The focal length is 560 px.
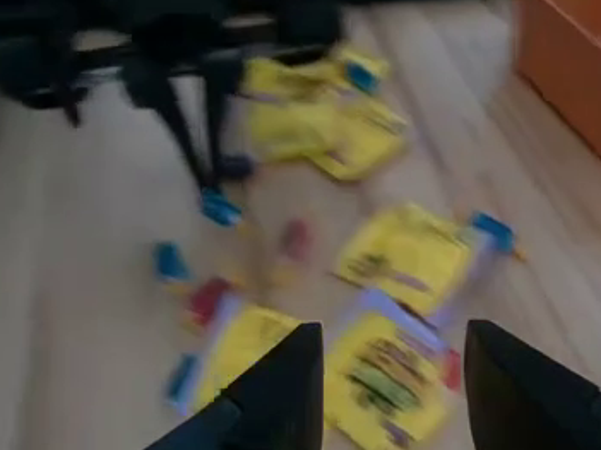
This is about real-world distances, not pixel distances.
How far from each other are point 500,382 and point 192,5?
0.24 meters

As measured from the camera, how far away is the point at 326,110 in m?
0.44

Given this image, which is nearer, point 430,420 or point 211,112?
point 430,420

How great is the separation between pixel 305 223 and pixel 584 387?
0.30 m

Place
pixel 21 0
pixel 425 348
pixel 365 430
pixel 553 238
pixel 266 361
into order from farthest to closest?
pixel 21 0 → pixel 553 238 → pixel 425 348 → pixel 365 430 → pixel 266 361

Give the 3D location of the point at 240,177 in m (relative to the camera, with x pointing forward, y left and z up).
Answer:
(0.403, 0.042, 0.034)

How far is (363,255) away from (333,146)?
103 mm

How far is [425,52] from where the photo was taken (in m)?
0.52

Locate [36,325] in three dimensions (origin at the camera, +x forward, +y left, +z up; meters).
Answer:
(0.322, 0.150, -0.058)

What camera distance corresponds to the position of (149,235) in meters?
0.37

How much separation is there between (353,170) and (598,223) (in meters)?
0.17

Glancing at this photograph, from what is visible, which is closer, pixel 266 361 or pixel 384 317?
pixel 266 361

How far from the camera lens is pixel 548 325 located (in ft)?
1.04

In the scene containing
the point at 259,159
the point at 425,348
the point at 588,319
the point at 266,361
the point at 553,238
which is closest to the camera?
the point at 266,361

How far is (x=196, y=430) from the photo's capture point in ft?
0.21

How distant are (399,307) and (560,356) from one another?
0.311 feet

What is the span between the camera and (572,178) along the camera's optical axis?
15.88 inches

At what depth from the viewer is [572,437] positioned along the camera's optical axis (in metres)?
0.06

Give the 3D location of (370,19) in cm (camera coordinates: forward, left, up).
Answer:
(55.7, -7.0, 20.3)

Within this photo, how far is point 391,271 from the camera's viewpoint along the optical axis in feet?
1.09

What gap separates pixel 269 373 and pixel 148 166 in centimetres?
35.5

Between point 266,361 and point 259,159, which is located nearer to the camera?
point 266,361

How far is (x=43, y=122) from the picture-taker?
44.7 centimetres
